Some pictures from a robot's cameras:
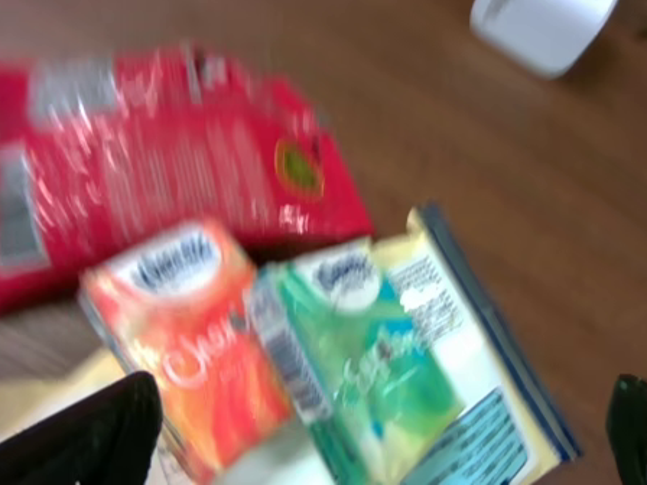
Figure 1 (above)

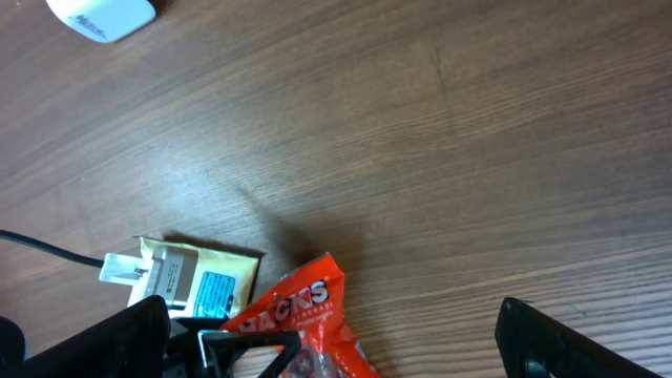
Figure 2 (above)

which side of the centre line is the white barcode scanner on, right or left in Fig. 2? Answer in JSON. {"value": "left"}
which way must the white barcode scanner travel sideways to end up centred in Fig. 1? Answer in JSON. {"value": "left"}
